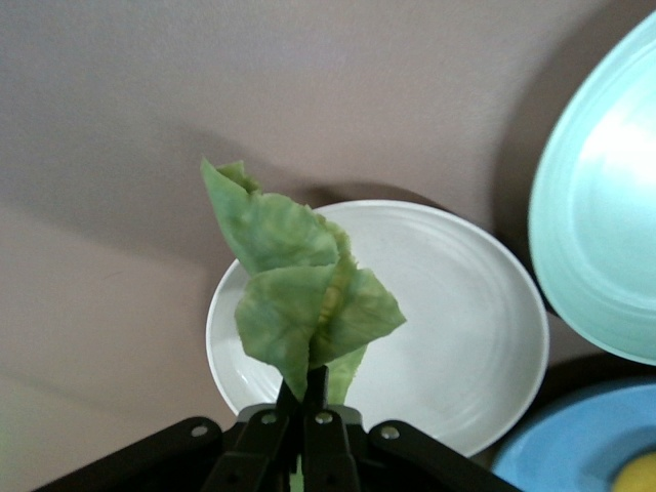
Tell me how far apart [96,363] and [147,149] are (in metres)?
0.17

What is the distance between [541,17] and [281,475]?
21.2cm

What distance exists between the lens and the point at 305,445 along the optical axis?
100 mm

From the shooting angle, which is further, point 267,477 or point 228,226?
point 228,226

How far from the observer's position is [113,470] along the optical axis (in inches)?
3.66

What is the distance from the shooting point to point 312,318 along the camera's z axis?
13.6cm

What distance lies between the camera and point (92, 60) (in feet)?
0.67

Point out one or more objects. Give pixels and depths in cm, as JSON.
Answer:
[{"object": "blue plate", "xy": [573, 451], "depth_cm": 27.2}]

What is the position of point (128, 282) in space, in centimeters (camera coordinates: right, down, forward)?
(-13.1, 2.1, 25.5)

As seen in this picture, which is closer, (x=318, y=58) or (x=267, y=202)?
(x=267, y=202)

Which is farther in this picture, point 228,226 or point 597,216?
point 597,216

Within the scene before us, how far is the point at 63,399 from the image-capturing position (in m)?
0.30

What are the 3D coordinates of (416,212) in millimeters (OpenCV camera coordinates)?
(43, -19, 201)

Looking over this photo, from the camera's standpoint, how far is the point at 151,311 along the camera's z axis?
263 mm

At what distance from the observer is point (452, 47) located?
0.613ft

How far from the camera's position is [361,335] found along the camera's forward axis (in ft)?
0.47

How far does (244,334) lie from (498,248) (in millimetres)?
135

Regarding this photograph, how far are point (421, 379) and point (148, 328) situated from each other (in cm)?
18.6
